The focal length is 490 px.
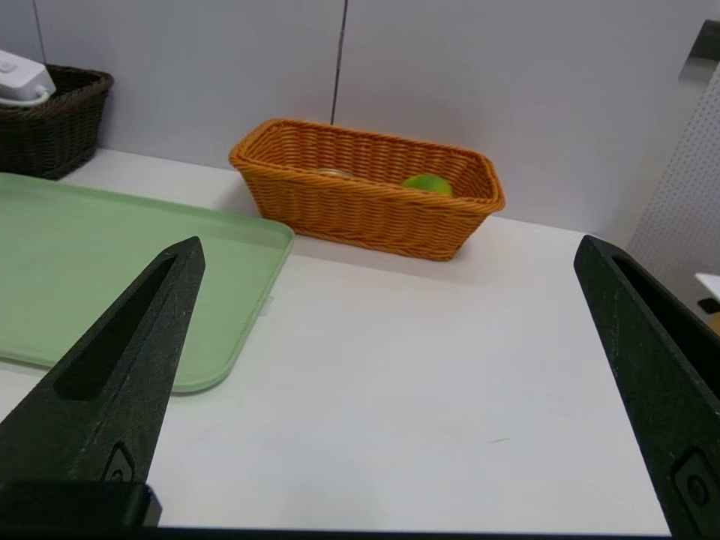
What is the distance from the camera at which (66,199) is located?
55.7 cm

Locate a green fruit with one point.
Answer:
(426, 183)

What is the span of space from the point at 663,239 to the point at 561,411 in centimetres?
123.5

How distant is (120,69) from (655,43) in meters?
0.665

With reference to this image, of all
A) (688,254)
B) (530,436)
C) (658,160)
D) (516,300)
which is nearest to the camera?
(530,436)

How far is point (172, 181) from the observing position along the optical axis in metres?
0.644

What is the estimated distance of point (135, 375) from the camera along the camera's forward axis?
0.274ft

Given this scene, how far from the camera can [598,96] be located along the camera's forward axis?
607 millimetres

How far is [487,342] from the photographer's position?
445mm

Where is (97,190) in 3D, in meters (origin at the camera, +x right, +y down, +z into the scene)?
(-0.310, -0.094, 0.565)

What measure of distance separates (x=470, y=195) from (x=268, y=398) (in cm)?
38.7

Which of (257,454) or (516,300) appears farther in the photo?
(516,300)

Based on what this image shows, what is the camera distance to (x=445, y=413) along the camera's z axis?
359mm

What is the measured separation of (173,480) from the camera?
276 mm

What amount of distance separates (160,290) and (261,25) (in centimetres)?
58.7

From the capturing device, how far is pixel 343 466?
0.998ft

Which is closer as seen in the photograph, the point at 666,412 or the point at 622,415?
the point at 666,412

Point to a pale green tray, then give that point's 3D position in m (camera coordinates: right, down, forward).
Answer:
[11,255], at (-0.325, -0.014, 0.442)

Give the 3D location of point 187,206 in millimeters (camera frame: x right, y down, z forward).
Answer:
(-200, -73, 559)
